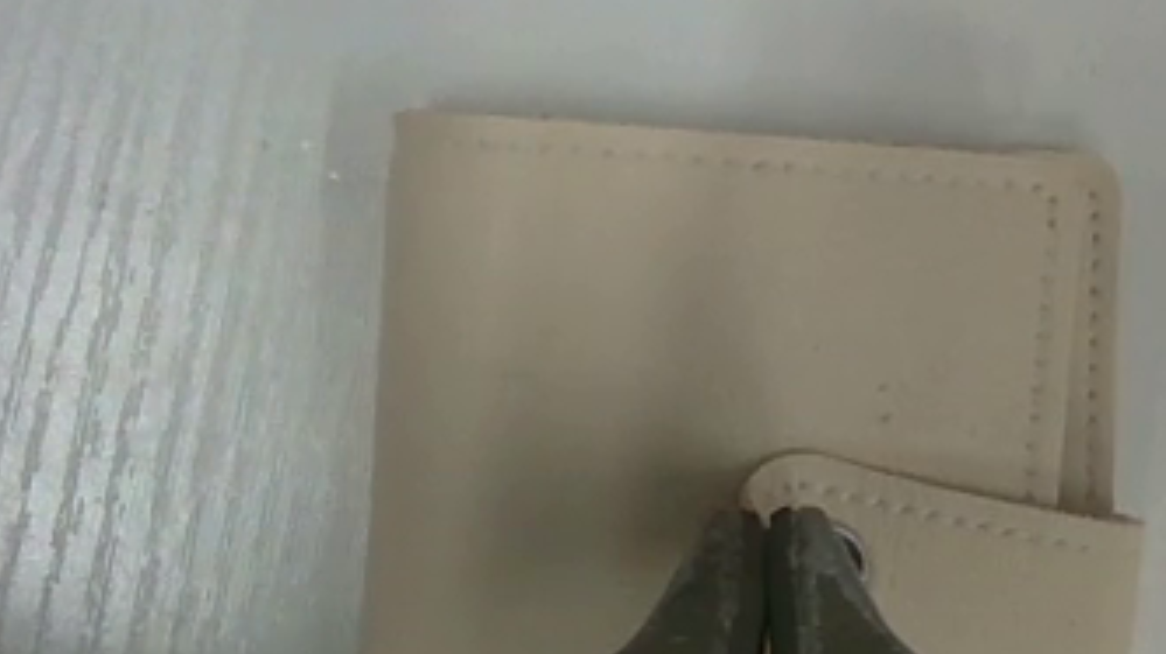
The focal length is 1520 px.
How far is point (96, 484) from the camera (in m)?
0.157
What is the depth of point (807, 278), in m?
0.163
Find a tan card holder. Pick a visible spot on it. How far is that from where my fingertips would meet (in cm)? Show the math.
Where the fingertips would meet: pixel (764, 536), depth ≈ 15.0 cm
Tan card holder: pixel (709, 316), depth ≈ 16.2 cm
Ahead = object depth - fingertip depth = 16.2 - 15.0 = 1.2 cm
Right of the fingertips ≈ -0.6 cm
Down from the fingertips ≈ -2.2 cm
Distance = √(ahead² + right² + down²) = √(1.2² + (-0.6)² + (-2.2)²) = 2.6 cm
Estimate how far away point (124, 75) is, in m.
0.156
